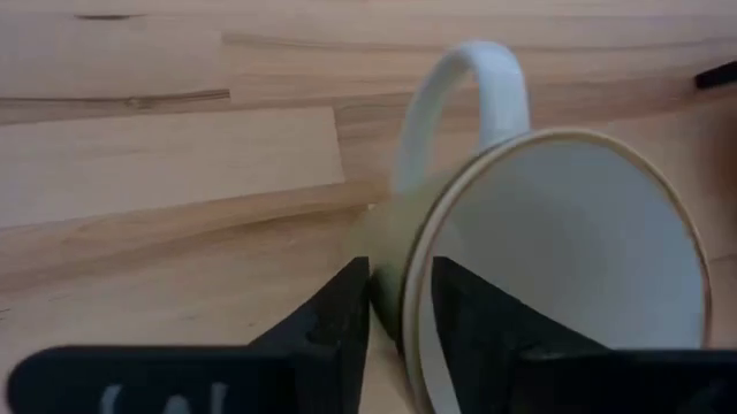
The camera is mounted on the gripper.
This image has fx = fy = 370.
Sweeping a sheet leftward across the whole view, which ends up covered last: the mug at x=556, y=216 or the handle at x=439, y=84? -> the handle
Should a stitched panorama frame go on the left or right edge to reveal more space on the mug at x=556, y=216's side of the gripper? -> right
